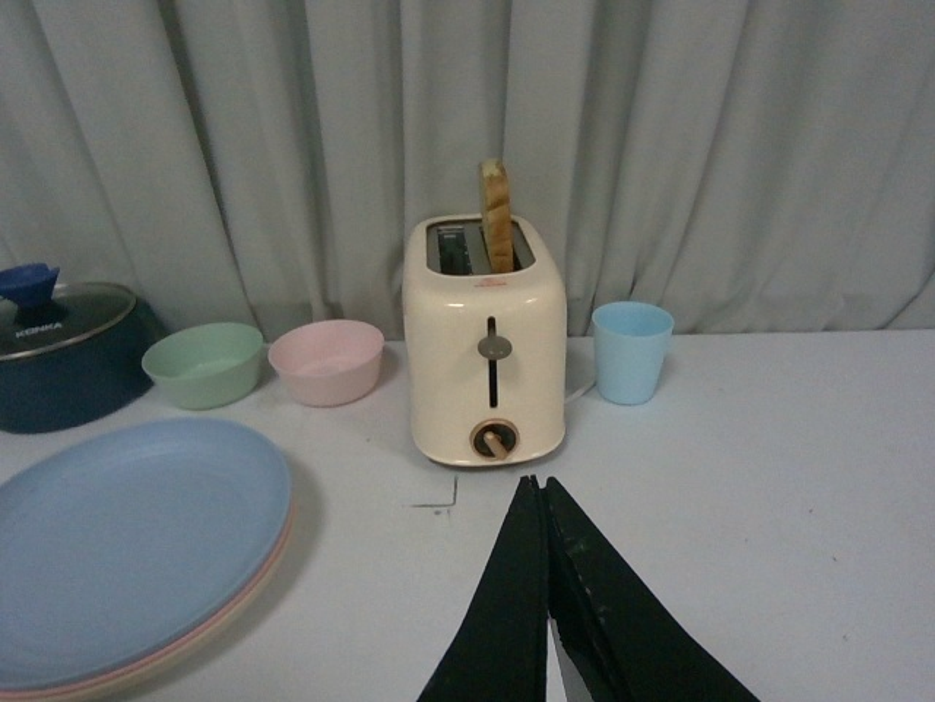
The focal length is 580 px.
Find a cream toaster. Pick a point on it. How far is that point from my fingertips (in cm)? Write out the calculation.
Where the fingertips would meet: pixel (513, 488), depth ≈ 10.0 cm
Cream toaster: pixel (485, 332), depth ≈ 42.5 cm
Ahead = object depth − fingertip depth = 42.5 − 10.0 = 32.5 cm
Right of the fingertips ≈ 0.5 cm
Down from the fingertips ≈ -4.1 cm
Total distance = √(ahead² + right² + down²) = √(32.5² + 0.5² + (-4.1)²) = 32.8 cm
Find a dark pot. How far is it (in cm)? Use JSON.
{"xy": [73, 347], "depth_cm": 54.6}
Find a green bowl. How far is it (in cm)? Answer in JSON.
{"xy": [193, 383], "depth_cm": 57.1}
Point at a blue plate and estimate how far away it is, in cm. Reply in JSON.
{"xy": [138, 530], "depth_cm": 44.7}
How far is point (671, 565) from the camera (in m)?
0.409
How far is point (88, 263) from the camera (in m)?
0.641
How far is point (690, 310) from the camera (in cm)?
67.0
